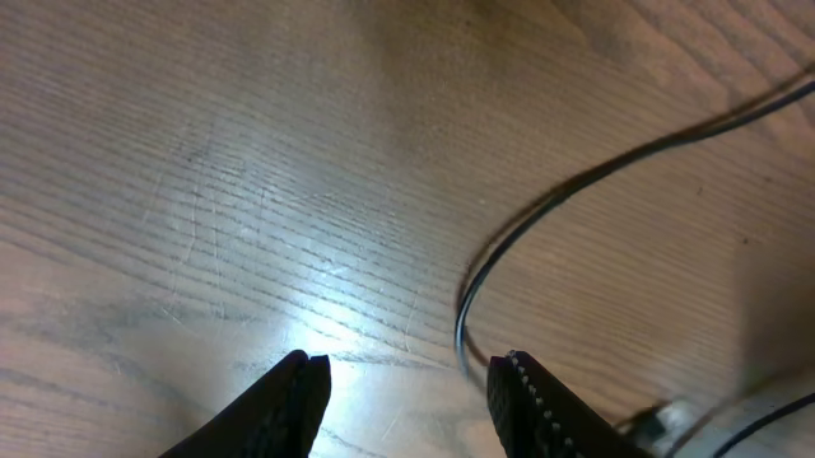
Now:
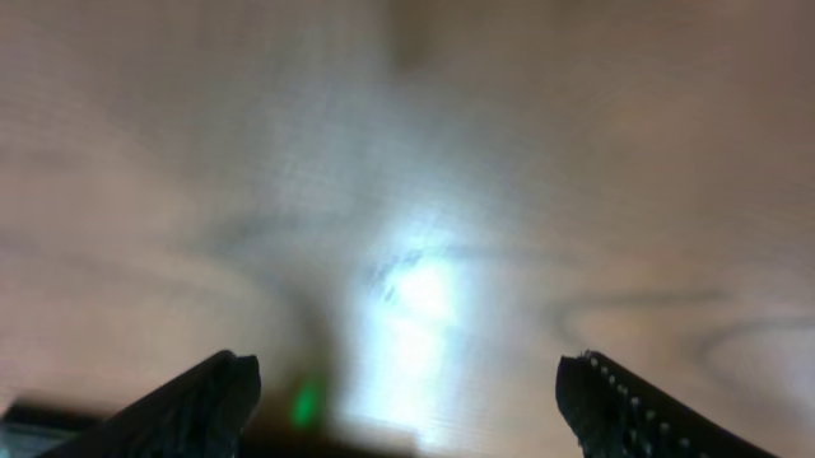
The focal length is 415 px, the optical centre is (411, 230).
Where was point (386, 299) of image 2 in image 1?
hidden
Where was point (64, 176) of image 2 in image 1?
out of view
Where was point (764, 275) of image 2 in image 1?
[648, 379]
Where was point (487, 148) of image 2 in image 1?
[411, 237]
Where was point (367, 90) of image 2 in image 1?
[298, 166]
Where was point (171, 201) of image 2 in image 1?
[53, 249]
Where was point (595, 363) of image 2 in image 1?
on the gripper
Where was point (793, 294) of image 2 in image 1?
[670, 397]
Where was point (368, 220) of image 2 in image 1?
[282, 294]
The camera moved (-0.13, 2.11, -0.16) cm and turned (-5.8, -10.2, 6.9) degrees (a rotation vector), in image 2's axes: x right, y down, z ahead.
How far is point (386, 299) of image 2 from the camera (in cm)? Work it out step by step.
Match in image 1: hidden, so can't triangulate
Estimated depth: about 24.3 cm
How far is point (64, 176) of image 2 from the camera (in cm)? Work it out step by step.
Match in image 1: out of view, so can't triangulate
Estimated depth: about 21.3 cm
